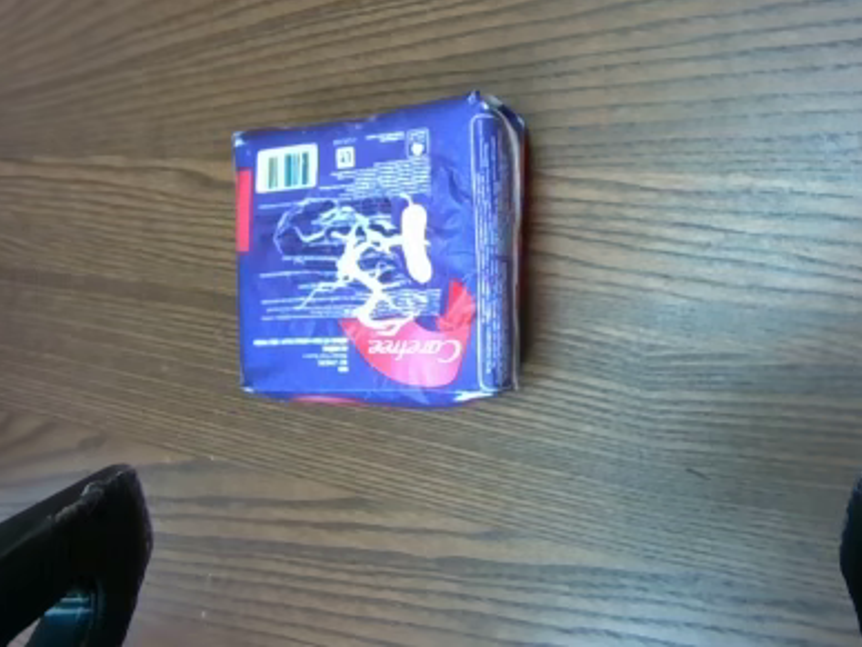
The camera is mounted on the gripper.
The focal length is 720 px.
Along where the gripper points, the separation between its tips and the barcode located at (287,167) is 0.227 meters.
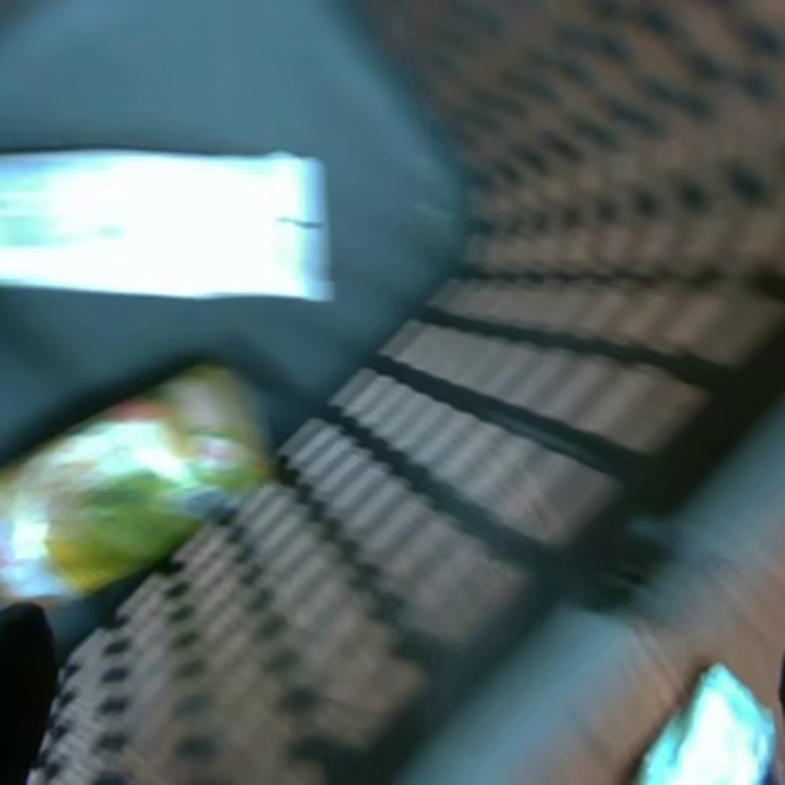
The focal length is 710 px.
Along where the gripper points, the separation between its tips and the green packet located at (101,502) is 0.192 meters.
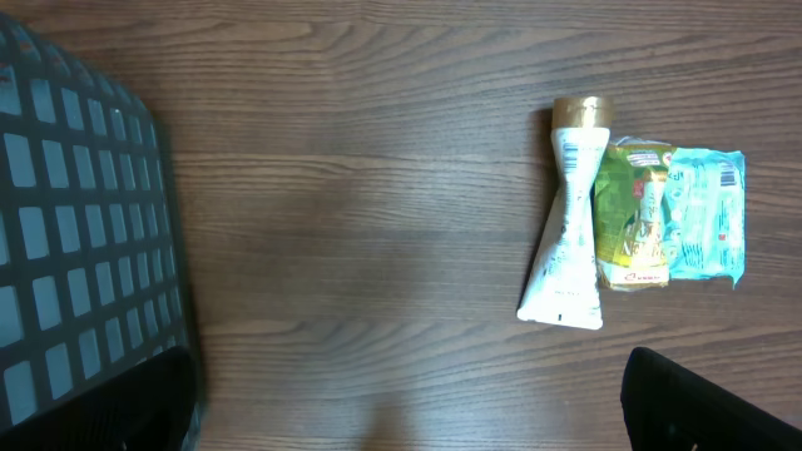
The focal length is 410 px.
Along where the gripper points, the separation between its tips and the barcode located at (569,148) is 0.262 meters.
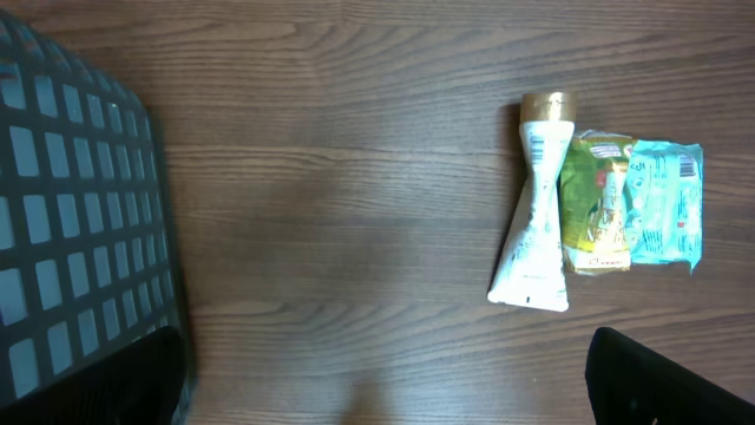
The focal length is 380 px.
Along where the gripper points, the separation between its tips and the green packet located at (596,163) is 0.257 meters.
